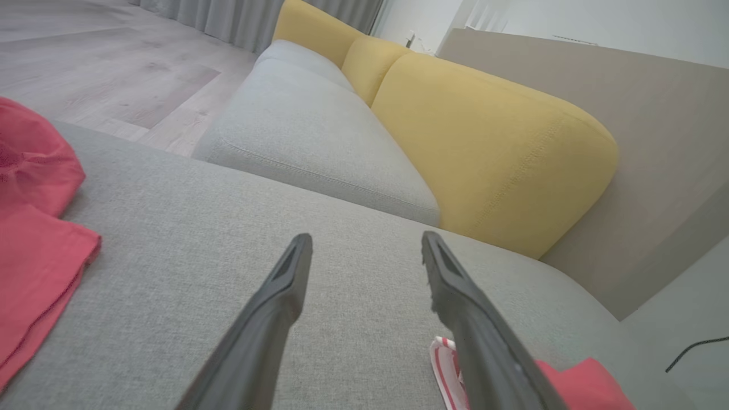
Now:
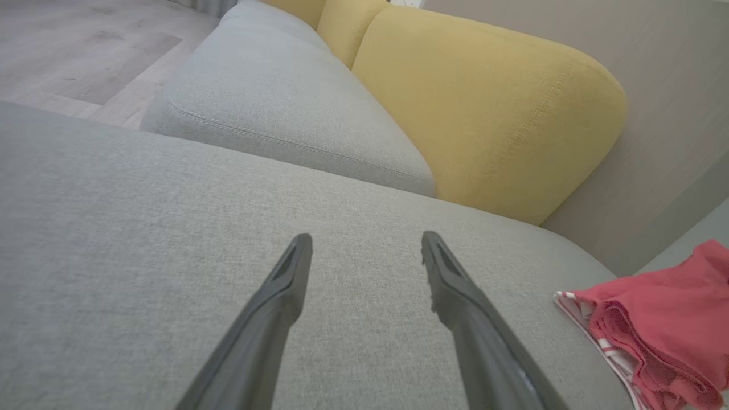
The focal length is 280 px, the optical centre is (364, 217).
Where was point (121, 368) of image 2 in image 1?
[211, 320]
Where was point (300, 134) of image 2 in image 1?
[324, 167]
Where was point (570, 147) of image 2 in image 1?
[563, 188]
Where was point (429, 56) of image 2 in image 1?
[441, 101]
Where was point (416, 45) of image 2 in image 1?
[429, 91]
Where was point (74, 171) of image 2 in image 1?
[169, 192]
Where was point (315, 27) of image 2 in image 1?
[341, 67]
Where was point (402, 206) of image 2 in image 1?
[406, 233]
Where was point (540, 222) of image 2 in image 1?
[538, 256]
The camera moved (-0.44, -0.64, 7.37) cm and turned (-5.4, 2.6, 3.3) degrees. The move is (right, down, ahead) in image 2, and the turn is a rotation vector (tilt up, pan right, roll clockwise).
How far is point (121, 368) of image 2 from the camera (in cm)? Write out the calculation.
Match in image 1: (211, 320)
Lens distortion: too large to triangulate
Depth: about 11.2 cm
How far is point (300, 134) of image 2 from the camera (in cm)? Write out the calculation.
Match in image 1: (324, 167)
Lens distortion: small
Without the rotation = (324, 167) rotated by (5.4, -2.6, -3.3) degrees = (306, 142)
Disparity in y = 142 - 134 = 8 px, too small to triangulate
Depth: about 48.0 cm
